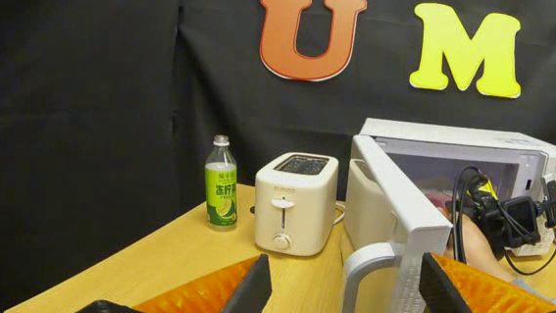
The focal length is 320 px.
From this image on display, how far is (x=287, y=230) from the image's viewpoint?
497mm

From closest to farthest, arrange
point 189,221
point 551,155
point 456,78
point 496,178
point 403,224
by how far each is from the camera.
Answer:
point 403,224
point 551,155
point 496,178
point 189,221
point 456,78

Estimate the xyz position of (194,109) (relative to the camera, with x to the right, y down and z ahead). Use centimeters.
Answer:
(-25.7, -15.2, 91.8)

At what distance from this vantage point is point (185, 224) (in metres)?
0.592

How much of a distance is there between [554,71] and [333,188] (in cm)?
74.9

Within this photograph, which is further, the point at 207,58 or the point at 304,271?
the point at 207,58

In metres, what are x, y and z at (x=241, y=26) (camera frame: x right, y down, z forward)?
(-0.123, -0.421, 0.840)

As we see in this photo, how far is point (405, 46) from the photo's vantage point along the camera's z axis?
73.6cm

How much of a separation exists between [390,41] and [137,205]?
88.6cm

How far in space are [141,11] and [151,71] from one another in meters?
0.193

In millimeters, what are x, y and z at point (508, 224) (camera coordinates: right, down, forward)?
(266, 103, 293)

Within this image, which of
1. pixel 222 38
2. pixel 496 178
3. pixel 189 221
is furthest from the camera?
pixel 222 38

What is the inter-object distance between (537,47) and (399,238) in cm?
87.3

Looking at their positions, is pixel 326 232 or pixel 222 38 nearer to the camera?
pixel 326 232

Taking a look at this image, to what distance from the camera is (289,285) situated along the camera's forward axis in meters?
0.430

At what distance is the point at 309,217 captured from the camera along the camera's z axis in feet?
1.596

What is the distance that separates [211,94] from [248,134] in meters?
0.177

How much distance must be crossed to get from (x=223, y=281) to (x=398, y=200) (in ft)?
0.469

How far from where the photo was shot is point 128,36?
2.355ft

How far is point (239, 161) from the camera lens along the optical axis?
3.021 ft

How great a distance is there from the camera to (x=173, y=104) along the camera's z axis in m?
0.900

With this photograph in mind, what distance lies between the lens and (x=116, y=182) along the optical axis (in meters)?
0.783

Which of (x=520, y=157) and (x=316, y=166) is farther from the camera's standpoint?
(x=316, y=166)
